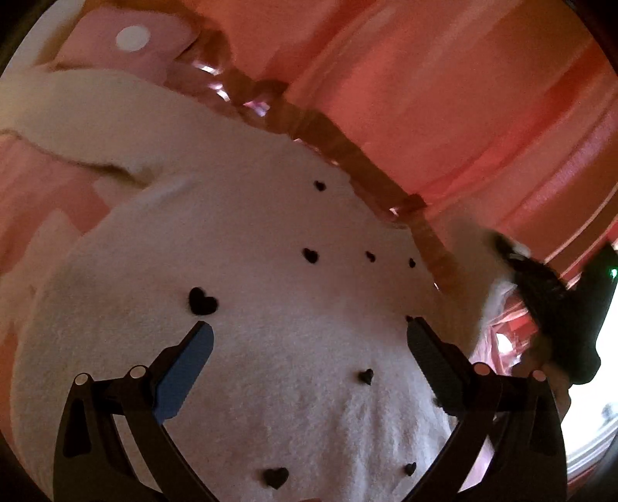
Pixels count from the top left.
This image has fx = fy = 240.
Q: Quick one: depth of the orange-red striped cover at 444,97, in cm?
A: 24.2 centimetres
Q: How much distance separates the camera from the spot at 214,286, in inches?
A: 6.0 inches
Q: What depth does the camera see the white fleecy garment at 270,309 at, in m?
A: 0.177 metres
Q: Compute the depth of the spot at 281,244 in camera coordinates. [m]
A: 0.226 metres
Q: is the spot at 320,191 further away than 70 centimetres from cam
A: no
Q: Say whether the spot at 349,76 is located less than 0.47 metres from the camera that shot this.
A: yes
